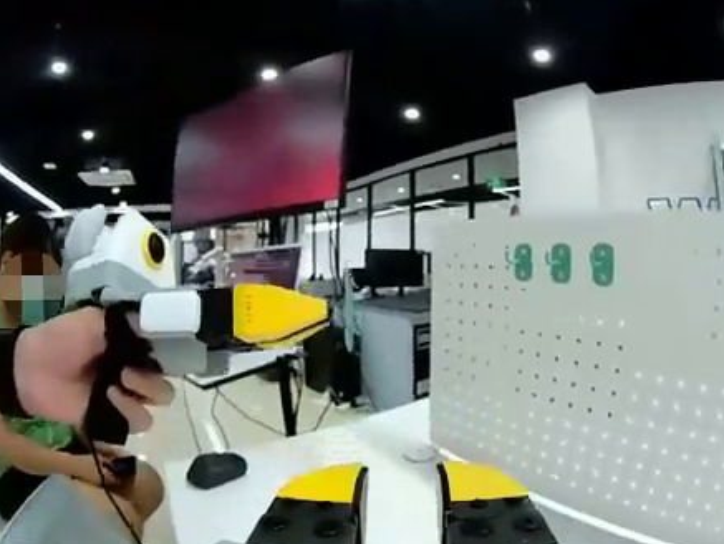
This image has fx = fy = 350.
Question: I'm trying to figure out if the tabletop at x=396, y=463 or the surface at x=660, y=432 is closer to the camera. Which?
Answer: The surface at x=660, y=432 is in front.

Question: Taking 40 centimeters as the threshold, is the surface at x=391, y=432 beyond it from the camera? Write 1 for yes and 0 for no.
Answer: 1

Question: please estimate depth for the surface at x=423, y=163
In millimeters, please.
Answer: Depth: 4645 millimeters.

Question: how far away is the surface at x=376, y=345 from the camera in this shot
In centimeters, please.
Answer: Close to 254.4 centimeters.

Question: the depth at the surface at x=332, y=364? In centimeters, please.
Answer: Around 259.5 centimeters.

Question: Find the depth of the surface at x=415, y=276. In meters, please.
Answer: It's roughly 3.153 meters from the lens.

